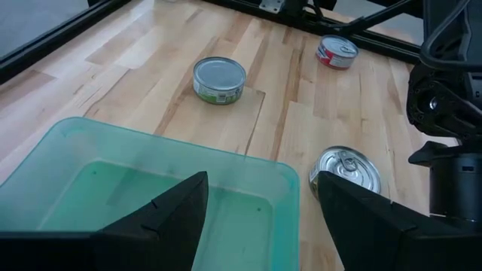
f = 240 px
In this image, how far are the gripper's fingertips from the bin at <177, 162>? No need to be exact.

19 centimeters

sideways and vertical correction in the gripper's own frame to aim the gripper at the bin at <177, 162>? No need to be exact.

left 9 centimeters, then down 7 centimeters

